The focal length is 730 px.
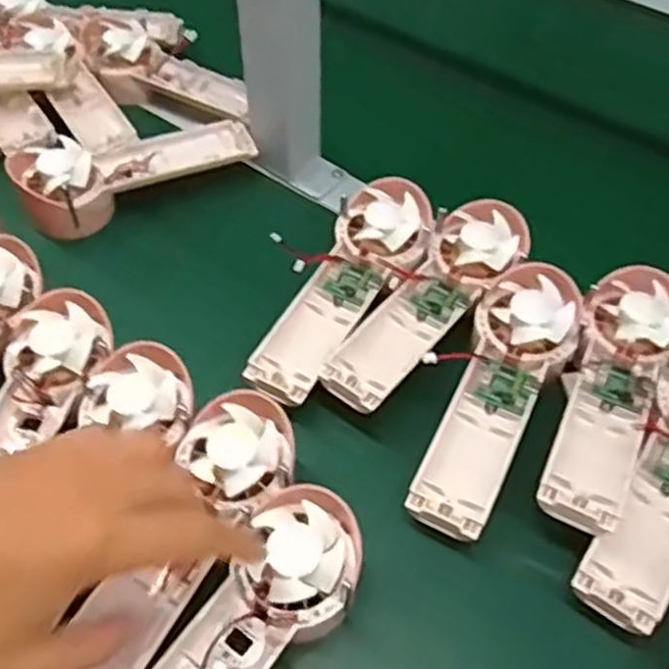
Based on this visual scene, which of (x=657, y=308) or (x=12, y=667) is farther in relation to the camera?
(x=657, y=308)

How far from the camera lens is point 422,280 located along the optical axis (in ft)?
1.544

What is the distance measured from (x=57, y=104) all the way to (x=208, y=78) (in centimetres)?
12.5

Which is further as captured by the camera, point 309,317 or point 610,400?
point 309,317

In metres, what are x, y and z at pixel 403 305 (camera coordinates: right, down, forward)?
(0.044, -0.019, 0.470)

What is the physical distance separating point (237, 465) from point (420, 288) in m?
0.169

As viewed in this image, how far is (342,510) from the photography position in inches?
14.59

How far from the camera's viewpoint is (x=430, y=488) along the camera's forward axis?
0.395 metres

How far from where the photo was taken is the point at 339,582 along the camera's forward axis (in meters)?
0.355

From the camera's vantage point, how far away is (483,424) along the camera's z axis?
0.424m

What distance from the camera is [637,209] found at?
3.503ft

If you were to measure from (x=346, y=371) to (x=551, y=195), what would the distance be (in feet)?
2.550

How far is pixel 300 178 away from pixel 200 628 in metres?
0.343

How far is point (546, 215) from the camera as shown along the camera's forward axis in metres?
1.115

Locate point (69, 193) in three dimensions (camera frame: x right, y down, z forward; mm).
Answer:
(-185, -98, 509)

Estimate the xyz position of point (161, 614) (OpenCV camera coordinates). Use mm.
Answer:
(-83, 134, 349)

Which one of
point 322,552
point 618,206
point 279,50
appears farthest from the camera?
point 618,206

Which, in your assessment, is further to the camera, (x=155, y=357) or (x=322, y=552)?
(x=155, y=357)

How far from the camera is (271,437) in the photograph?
15.15 inches

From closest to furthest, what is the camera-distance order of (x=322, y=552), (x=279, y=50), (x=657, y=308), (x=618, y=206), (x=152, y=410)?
(x=322, y=552)
(x=152, y=410)
(x=657, y=308)
(x=279, y=50)
(x=618, y=206)

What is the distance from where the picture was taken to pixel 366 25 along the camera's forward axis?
1138 mm

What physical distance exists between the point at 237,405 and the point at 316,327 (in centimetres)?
9.2

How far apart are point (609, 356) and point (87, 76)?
47.0 cm
